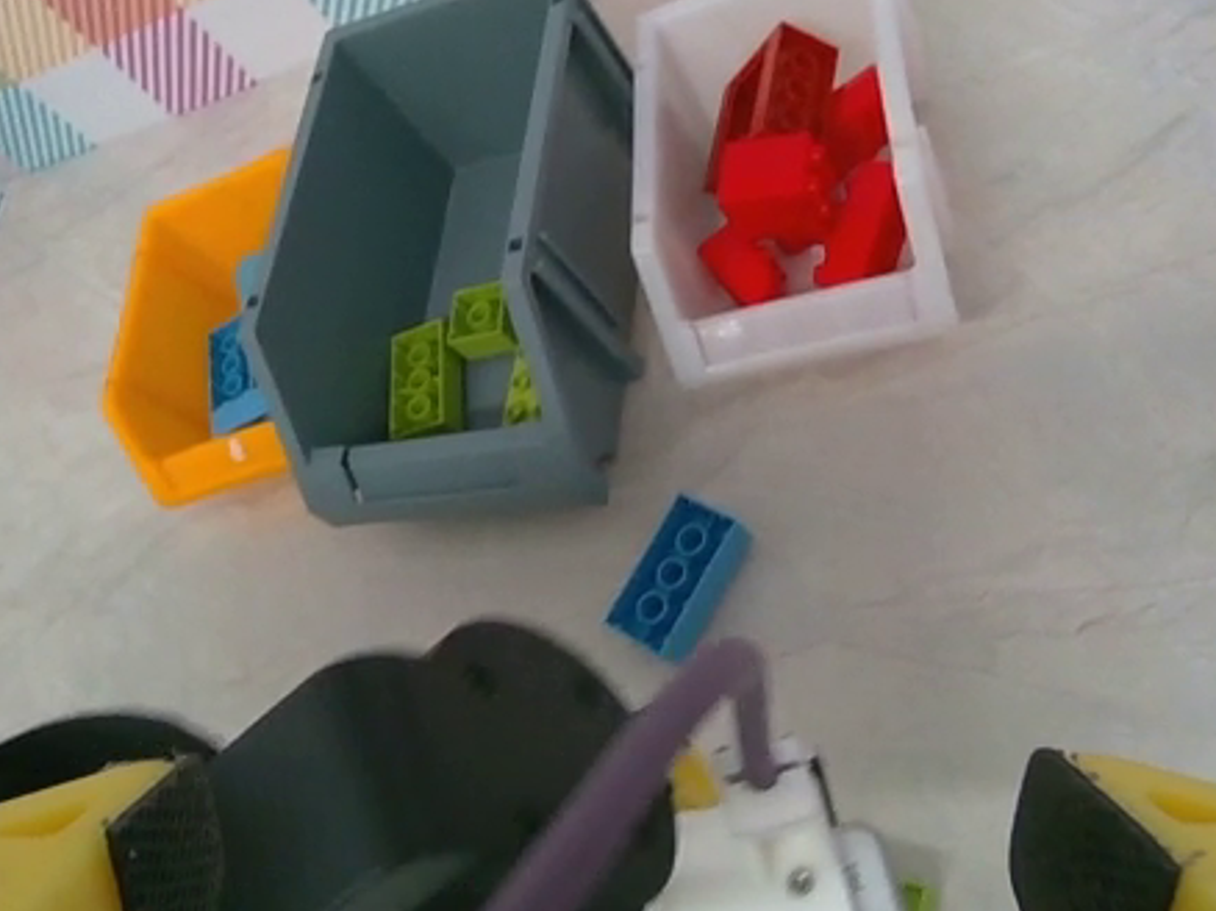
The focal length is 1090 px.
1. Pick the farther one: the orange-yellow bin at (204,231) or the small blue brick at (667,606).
Looks like the orange-yellow bin.
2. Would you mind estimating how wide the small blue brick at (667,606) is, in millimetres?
Close to 37 millimetres.
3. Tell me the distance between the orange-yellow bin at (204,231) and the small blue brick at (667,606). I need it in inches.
About 15.1 inches.
